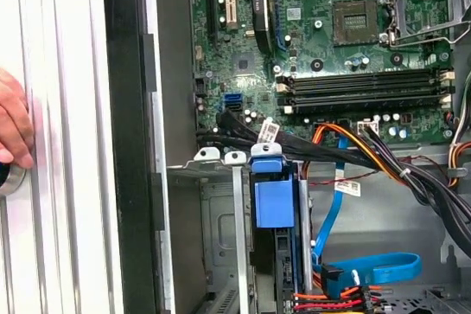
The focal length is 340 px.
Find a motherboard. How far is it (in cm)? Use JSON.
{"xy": [301, 56], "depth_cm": 33.1}
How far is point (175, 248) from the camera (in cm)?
25.8
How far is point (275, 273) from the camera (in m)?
0.203
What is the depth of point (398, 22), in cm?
31.7
